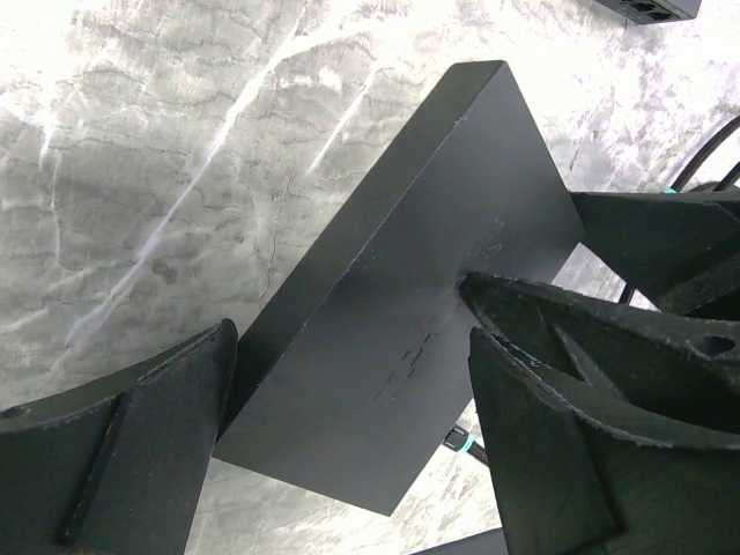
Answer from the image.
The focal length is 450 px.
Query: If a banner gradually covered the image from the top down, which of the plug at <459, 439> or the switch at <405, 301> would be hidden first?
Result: The switch
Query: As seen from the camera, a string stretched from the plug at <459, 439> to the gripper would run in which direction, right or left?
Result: Left
